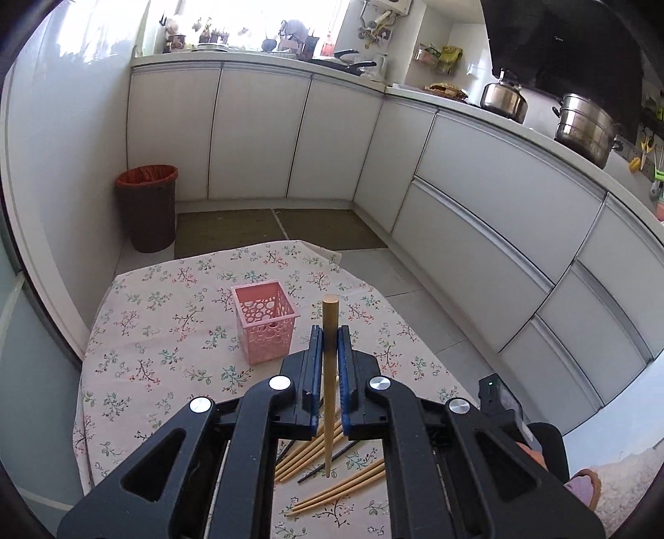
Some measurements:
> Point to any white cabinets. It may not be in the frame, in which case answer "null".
(257, 132)
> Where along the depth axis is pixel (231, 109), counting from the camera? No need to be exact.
860 mm
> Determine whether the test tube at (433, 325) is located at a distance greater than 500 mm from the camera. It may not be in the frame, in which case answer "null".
null
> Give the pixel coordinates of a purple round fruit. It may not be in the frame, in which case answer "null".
null
